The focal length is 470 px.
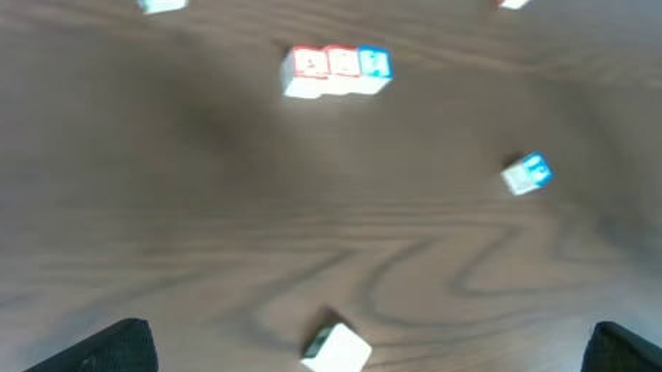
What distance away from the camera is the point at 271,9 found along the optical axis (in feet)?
1.378

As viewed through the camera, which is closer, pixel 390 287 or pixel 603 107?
pixel 390 287

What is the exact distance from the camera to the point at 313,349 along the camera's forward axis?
332 millimetres

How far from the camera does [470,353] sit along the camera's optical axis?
1.301ft

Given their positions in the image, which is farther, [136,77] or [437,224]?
[437,224]

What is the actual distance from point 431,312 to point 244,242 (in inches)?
6.62

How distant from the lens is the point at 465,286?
415 mm

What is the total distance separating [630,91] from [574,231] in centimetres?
28.1

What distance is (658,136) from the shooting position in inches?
24.81

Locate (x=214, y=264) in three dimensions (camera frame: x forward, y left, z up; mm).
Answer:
(335, 81, -55)

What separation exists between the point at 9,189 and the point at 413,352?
0.304m

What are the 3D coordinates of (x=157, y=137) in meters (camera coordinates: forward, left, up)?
(0.345, 0.124, 0.035)

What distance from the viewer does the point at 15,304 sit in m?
0.283

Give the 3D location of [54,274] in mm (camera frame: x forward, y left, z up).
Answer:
(295, 167, -54)

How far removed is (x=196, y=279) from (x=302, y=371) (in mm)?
99

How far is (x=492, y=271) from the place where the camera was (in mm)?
432

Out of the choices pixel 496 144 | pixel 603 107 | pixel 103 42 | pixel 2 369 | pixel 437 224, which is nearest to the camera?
pixel 2 369

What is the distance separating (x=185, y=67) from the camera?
36.9cm

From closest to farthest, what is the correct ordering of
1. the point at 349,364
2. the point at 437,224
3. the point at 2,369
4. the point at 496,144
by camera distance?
1. the point at 2,369
2. the point at 349,364
3. the point at 437,224
4. the point at 496,144

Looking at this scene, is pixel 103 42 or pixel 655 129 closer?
pixel 103 42

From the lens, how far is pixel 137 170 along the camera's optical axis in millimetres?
333

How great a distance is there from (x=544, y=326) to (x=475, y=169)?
16.6 cm

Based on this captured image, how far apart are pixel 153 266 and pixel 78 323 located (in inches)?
2.08
